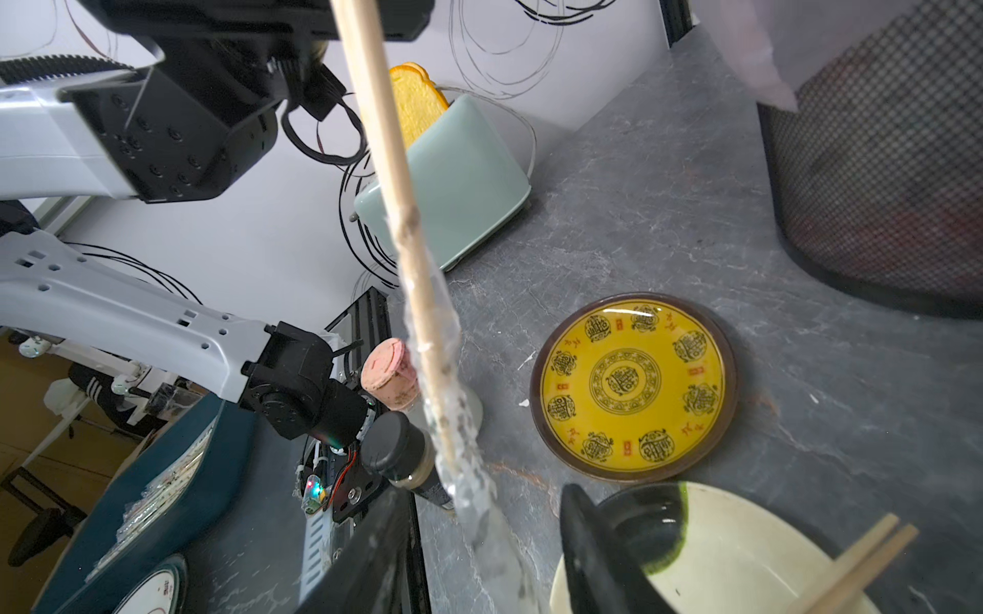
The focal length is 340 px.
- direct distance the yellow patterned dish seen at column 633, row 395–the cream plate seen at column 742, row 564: 10.6 centimeters
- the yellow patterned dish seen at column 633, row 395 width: 14.7 centimeters
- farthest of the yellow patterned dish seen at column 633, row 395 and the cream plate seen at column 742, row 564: The yellow patterned dish
